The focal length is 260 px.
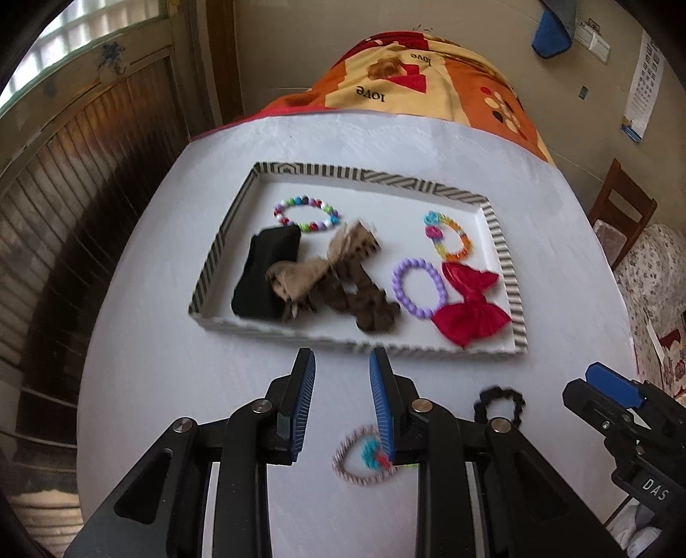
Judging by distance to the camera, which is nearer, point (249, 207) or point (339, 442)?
point (339, 442)

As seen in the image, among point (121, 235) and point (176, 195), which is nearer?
point (176, 195)

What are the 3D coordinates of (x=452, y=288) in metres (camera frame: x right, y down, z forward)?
(0.124, 0.001, 0.282)

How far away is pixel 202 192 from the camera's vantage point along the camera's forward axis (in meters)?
0.327

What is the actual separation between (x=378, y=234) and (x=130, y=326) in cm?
31.5

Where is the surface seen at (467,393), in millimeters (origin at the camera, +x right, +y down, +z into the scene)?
(123, 104, 225)

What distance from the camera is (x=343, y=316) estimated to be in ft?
0.836

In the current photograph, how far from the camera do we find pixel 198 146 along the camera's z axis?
36.6 cm

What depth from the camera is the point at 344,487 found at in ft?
0.582

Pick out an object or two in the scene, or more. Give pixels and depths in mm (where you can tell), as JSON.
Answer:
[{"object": "purple bracelet", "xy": [418, 287]}, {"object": "red bow", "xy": [471, 315], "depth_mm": 245}, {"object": "striped tray", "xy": [499, 240], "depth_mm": 291}]

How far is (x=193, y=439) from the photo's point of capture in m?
0.059

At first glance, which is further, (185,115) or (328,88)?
(185,115)

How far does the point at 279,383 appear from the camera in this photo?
94 mm

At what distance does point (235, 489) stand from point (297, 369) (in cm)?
5.9

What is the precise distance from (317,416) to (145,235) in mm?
321

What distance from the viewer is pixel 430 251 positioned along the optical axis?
1.005 ft

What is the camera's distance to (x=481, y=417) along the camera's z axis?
20.6 centimetres

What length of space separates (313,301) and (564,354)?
332 mm
